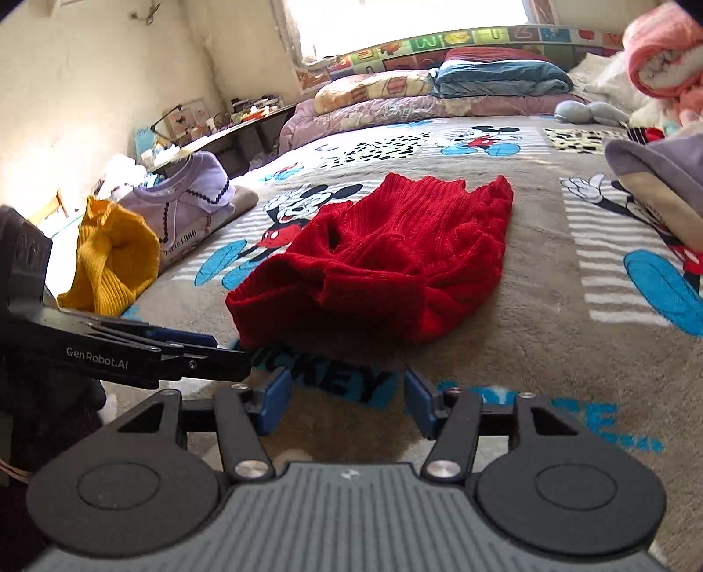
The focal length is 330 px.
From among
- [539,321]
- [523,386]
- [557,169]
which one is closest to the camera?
[523,386]

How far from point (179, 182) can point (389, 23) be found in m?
1.593

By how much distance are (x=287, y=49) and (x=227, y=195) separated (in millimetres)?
1487

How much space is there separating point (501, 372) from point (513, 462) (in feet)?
0.565

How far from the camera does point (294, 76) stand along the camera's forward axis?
1.740 metres

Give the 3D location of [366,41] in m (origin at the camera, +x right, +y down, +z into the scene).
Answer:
(0.108, -1.429, 1.422)

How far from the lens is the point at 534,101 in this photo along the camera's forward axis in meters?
0.904

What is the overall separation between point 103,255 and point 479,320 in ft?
1.954

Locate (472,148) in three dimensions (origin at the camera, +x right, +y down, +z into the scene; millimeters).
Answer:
(284, -337, 654)

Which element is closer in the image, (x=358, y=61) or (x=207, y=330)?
(x=207, y=330)

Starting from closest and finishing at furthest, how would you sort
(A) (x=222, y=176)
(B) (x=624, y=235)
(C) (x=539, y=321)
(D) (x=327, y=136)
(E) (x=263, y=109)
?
(C) (x=539, y=321), (B) (x=624, y=235), (A) (x=222, y=176), (D) (x=327, y=136), (E) (x=263, y=109)

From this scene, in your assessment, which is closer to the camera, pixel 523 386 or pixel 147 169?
pixel 523 386

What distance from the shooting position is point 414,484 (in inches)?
2.07

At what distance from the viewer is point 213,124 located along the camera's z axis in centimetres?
177.6

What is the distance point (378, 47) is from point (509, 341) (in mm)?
1788

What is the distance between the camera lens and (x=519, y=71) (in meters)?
0.905

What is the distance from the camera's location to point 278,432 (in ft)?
0.744

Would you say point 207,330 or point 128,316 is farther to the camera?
point 128,316

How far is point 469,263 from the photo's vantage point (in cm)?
25.4

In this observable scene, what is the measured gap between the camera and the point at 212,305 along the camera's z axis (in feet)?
1.293

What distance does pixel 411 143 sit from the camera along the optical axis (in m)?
0.815

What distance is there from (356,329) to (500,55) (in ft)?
5.022

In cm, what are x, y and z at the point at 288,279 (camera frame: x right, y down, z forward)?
(-4.2, -1.3, 23.4)
